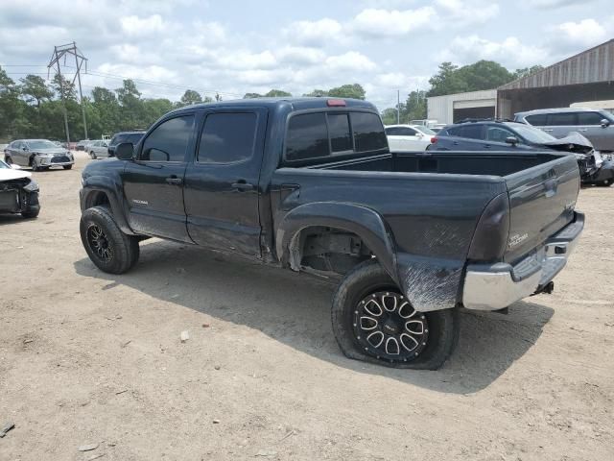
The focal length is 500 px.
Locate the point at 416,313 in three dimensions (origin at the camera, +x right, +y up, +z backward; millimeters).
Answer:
(747, -564, -3434)

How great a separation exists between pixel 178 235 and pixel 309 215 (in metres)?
1.93

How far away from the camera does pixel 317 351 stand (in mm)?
3953

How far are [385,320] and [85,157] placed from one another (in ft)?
146

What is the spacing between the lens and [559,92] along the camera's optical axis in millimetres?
41281

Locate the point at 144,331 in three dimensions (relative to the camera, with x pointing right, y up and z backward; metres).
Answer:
(-1.43, -0.89, -4.43)

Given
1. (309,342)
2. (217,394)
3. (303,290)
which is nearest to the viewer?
(217,394)

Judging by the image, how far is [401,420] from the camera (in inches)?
118

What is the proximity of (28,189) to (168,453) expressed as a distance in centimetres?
915

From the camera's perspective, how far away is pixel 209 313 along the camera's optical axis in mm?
4793

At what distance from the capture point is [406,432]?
288 centimetres

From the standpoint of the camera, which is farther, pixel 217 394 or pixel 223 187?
pixel 223 187

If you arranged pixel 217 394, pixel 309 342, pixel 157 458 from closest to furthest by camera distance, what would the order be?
pixel 157 458
pixel 217 394
pixel 309 342

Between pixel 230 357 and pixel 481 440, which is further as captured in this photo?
pixel 230 357

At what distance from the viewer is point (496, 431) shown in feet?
9.35

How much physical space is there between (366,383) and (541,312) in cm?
203

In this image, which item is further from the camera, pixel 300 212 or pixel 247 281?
pixel 247 281

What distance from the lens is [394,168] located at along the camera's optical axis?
17.7 ft

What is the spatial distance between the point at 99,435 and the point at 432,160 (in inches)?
152

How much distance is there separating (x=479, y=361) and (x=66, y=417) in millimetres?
2813

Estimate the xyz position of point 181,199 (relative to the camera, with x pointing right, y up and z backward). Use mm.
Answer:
(-1238, 308, -4992)

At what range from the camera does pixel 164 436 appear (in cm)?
293

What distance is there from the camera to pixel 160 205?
5258 mm
